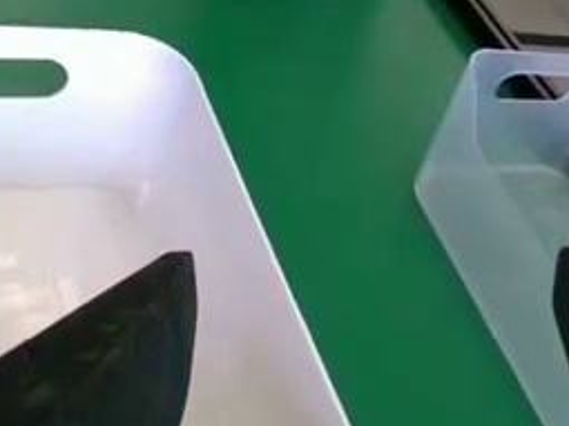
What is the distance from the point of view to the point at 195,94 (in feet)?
0.844

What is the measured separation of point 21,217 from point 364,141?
193mm

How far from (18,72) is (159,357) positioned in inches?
11.55

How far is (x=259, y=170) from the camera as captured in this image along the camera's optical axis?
0.363m

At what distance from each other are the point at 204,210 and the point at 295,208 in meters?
0.102

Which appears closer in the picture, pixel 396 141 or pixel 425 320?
pixel 425 320

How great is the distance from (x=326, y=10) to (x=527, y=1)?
2.386 metres

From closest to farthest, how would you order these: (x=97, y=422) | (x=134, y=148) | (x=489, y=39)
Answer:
(x=97, y=422) < (x=134, y=148) < (x=489, y=39)

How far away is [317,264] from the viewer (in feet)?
1.102

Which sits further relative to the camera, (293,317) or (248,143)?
(248,143)

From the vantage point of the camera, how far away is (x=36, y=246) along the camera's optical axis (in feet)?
0.944

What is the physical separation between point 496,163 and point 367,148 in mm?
78

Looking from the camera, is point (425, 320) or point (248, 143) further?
point (248, 143)

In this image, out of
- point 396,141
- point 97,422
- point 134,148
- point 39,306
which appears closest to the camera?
point 97,422

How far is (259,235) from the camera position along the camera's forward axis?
221 mm

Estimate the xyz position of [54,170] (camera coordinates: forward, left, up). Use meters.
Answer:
(0.297, 0.093, 0.018)

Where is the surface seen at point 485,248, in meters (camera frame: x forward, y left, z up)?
(0.339, -0.094, -0.016)

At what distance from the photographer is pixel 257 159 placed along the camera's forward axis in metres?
0.367

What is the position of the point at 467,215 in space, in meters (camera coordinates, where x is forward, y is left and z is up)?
(0.349, -0.088, -0.001)

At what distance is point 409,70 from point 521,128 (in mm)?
95

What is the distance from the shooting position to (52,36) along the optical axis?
0.825ft

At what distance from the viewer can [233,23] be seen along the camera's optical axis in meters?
0.438

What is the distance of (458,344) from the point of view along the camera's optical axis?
1.093ft
